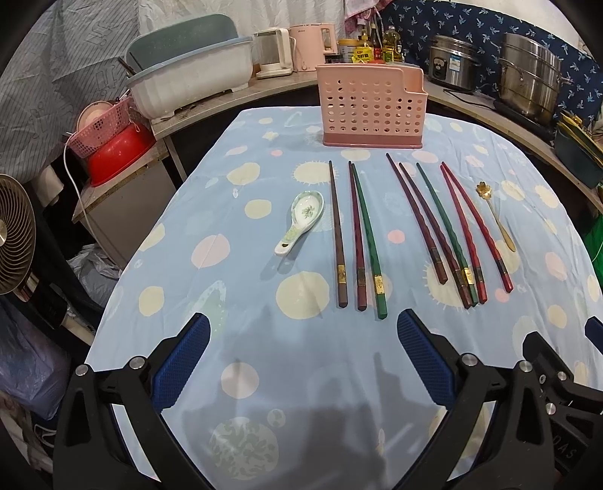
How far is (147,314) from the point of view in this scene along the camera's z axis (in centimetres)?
18.9

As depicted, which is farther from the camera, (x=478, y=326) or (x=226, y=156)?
(x=226, y=156)

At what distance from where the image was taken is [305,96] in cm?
65.9

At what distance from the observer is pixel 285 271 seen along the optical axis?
8.59 inches

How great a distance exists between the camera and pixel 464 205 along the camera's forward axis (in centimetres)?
25.6

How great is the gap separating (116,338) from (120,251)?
23.80 inches

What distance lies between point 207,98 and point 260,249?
0.666 m

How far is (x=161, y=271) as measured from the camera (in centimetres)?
22.6

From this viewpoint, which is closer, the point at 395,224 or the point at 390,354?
the point at 390,354

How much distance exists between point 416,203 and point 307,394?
24.2 centimetres

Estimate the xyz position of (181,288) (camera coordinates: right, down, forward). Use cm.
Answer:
(-12.3, 4.4, 21.0)

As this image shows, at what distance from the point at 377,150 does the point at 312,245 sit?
0.235m

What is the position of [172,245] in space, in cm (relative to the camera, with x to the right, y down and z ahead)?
(-15.7, 0.1, 25.1)

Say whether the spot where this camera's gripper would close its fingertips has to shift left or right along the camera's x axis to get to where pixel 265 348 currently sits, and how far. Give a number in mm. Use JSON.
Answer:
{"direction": "left", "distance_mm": 29}

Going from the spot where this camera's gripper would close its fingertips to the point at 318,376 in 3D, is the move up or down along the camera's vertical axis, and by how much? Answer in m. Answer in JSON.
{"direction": "down", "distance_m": 0.062}

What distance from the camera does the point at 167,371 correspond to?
0.212 feet

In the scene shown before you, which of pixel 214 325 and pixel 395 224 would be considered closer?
pixel 214 325

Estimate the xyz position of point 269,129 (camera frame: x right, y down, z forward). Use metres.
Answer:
(-0.070, -0.249, 0.456)

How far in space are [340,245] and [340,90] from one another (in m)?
0.261

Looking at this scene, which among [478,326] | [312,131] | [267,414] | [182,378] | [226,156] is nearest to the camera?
[182,378]

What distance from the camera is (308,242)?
241mm

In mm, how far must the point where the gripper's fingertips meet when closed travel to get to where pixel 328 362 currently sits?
64

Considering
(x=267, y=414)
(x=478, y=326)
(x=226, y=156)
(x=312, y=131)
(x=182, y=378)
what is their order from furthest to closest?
(x=312, y=131), (x=226, y=156), (x=478, y=326), (x=267, y=414), (x=182, y=378)

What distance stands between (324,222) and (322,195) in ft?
0.165

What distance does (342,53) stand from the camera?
86.4cm

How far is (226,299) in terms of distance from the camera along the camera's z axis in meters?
0.200

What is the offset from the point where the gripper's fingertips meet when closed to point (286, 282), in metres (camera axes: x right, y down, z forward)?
(-0.014, 0.000, 0.079)
